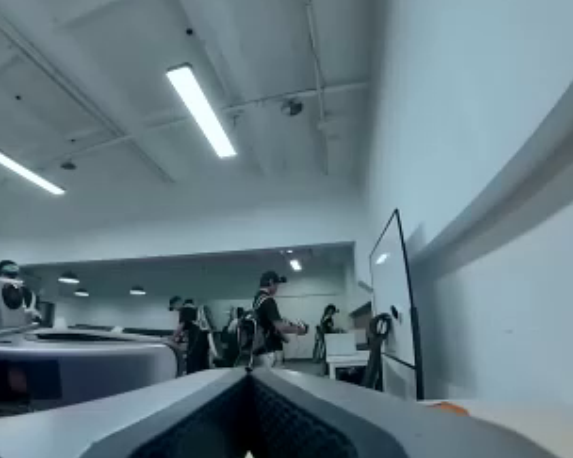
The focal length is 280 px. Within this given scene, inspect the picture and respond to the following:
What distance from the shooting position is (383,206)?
254.8cm

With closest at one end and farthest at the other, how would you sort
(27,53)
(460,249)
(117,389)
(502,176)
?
(117,389) < (502,176) < (460,249) < (27,53)

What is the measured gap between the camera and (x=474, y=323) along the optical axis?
4.285 feet

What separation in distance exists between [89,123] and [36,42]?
50.59 inches

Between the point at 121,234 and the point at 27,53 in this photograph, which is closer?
the point at 27,53

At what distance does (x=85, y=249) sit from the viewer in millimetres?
4020

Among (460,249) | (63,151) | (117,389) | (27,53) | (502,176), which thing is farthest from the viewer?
(63,151)

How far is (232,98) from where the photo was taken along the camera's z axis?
8.640ft

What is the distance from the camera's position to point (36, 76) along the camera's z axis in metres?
2.13

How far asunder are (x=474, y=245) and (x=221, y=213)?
3320 millimetres

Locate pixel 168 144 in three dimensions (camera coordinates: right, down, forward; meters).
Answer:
(-1.543, -1.128, 3.468)

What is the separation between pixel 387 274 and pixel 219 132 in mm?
1938

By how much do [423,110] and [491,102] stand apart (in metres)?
0.62

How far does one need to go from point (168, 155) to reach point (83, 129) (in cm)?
120.3

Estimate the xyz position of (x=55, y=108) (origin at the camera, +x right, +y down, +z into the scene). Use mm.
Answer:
(-2732, -1464, 2614)

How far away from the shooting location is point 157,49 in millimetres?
2175

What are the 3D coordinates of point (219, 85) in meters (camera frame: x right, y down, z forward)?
(-0.664, -1.471, 2.669)

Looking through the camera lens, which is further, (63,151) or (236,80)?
(63,151)

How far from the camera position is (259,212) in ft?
13.05

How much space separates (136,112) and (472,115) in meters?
3.24

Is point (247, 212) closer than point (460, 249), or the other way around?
point (460, 249)

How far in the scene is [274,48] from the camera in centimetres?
221.2

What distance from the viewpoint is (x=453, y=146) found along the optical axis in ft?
3.63
